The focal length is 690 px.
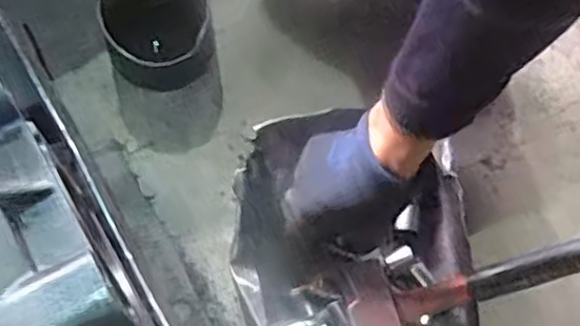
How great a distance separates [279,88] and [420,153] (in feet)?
0.753

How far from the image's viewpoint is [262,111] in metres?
0.708

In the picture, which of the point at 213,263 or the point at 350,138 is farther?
the point at 213,263

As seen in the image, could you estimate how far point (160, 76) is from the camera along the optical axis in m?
0.695

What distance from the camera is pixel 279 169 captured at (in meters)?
0.646

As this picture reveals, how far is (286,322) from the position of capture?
2.032 ft

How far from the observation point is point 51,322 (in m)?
0.312

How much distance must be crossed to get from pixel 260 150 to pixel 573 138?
12.92 inches

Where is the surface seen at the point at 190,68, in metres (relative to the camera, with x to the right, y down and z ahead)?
(-0.102, -0.095, 0.701)

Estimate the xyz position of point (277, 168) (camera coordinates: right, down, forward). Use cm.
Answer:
(-1.3, 0.6, 64.6)

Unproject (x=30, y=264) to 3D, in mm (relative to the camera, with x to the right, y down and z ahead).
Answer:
(-129, 50, 331)

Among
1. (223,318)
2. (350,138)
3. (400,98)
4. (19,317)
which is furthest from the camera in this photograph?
(223,318)

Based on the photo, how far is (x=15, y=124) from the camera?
0.371 meters

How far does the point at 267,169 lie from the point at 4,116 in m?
0.310

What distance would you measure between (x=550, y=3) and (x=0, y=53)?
17.39 inches

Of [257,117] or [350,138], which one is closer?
[350,138]

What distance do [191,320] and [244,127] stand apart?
0.201 m

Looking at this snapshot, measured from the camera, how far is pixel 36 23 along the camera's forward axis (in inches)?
28.15

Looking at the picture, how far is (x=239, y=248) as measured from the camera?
62.2cm

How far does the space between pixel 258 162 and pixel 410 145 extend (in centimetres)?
17.0

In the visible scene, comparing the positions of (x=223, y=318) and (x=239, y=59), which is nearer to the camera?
(x=223, y=318)

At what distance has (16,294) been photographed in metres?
0.315

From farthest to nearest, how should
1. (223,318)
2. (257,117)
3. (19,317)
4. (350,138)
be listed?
1. (257,117)
2. (223,318)
3. (350,138)
4. (19,317)
